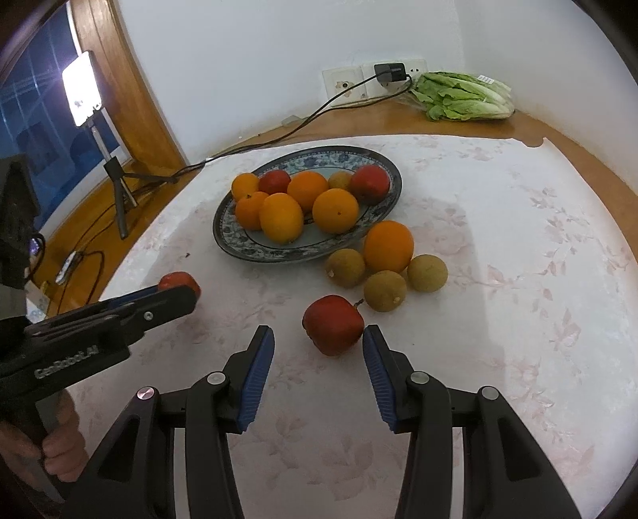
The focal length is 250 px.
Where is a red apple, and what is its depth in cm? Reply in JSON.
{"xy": [333, 323], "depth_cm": 11.6}
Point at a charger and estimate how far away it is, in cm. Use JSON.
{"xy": [388, 72], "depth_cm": 35.0}
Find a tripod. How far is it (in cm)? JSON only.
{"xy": [116, 173], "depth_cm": 31.7}
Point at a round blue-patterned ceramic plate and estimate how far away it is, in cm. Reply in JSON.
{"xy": [251, 246], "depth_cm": 19.6}
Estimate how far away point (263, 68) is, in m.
0.353
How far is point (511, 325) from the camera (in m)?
0.111
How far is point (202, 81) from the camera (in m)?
0.331
